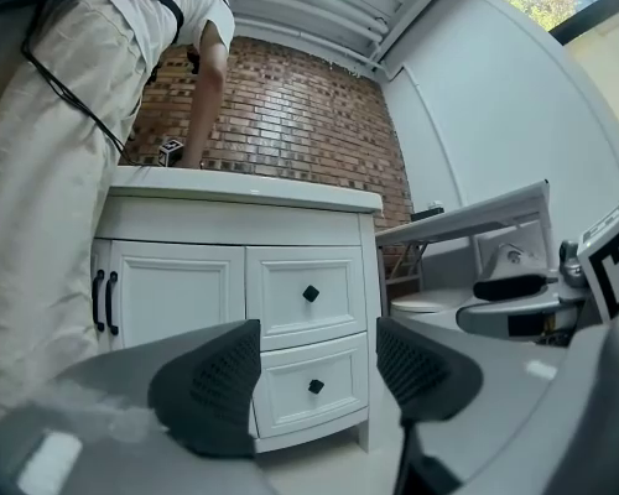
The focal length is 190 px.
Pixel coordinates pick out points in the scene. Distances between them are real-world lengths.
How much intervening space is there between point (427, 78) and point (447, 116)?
409 mm

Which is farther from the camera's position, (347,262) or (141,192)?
(347,262)

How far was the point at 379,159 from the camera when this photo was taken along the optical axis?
117.3 centimetres

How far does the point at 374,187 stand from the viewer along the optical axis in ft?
3.680

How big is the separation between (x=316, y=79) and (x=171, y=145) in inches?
48.44

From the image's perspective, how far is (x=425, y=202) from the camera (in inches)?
44.75

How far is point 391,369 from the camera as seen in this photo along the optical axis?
0.260 ft

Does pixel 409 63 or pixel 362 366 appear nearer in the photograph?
pixel 362 366

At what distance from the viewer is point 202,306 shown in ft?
1.117

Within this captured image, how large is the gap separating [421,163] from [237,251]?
1351mm

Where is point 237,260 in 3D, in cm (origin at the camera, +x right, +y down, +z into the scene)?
(-14.8, 2.9, 37.3)

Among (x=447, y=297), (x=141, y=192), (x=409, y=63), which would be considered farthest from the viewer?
(x=409, y=63)

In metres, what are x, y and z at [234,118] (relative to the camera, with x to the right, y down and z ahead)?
(-0.430, -0.716, 0.859)

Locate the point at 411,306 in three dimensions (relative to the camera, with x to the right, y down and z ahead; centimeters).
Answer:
(38.8, 23.4, 66.1)

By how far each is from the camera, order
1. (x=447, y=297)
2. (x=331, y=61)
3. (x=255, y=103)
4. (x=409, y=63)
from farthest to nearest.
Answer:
(x=331, y=61) → (x=409, y=63) → (x=255, y=103) → (x=447, y=297)

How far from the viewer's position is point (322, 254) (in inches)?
17.37

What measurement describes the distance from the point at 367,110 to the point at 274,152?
92.1 cm

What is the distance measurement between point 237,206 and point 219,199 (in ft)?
0.129

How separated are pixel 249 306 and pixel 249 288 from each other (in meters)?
0.035

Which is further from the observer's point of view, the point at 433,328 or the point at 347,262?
the point at 347,262

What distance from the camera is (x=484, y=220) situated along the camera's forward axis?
0.465 metres

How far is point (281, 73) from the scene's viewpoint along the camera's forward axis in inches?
39.23

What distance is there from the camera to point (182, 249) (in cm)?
33.5
